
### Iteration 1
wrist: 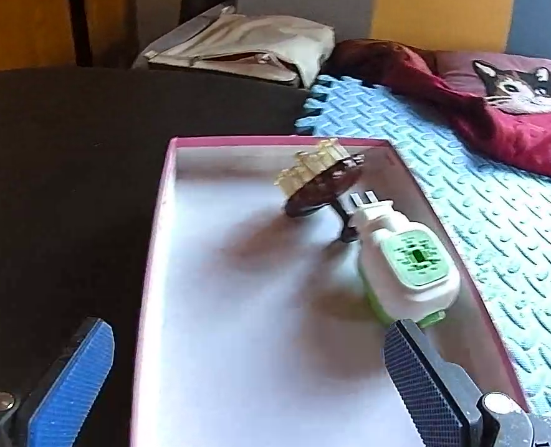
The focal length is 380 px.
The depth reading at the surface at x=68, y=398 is 73 mm.
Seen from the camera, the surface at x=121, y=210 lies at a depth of 291 mm.
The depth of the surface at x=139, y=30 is 1294 mm.
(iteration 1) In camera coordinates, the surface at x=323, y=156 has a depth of 244 mm.
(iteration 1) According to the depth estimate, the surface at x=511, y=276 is 257 mm from the camera.

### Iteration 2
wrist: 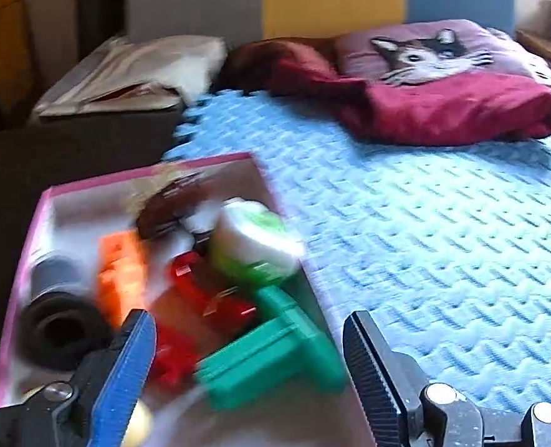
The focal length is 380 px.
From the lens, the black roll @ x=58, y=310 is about 178 mm away.
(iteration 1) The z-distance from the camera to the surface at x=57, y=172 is 326 mm.
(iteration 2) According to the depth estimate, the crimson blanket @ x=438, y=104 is 406 mm from the camera.
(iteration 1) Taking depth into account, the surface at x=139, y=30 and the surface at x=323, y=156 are 1387 mm apart.
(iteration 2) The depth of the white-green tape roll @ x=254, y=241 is 212 mm.
